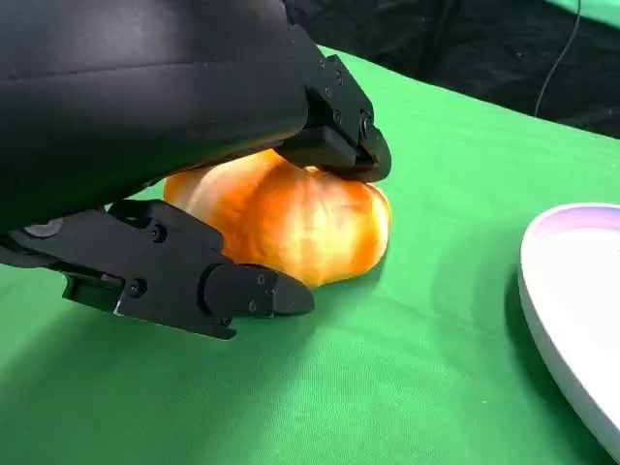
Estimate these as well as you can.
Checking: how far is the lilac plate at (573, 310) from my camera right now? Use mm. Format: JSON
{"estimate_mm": 183}
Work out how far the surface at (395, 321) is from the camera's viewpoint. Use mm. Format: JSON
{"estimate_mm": 166}
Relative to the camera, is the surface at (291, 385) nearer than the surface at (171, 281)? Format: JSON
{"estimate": false}
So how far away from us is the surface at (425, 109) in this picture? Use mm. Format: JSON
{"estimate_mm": 377}
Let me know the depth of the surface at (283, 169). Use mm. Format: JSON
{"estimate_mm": 144}
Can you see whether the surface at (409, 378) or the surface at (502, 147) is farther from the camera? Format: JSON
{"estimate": "surface at (502, 147)"}
